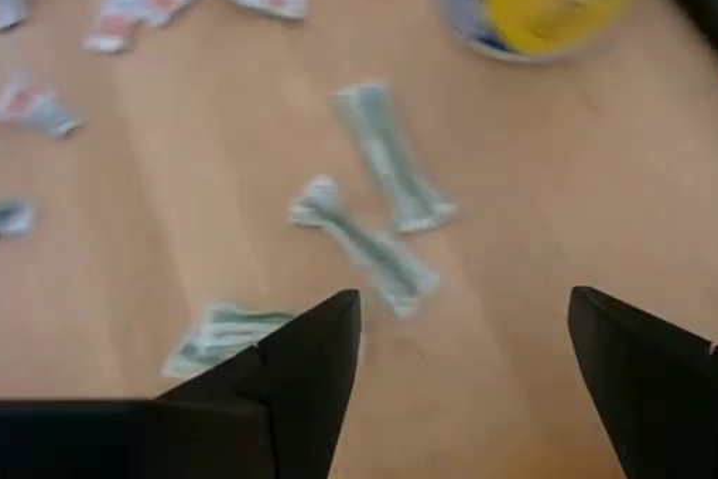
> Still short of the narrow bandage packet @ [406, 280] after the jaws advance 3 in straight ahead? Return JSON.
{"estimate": true}
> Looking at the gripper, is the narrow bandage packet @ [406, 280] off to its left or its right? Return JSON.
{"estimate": "left"}
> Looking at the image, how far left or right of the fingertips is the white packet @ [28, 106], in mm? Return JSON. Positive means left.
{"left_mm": 268}
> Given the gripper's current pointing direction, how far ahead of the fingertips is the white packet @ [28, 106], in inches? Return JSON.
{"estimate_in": 8.2}
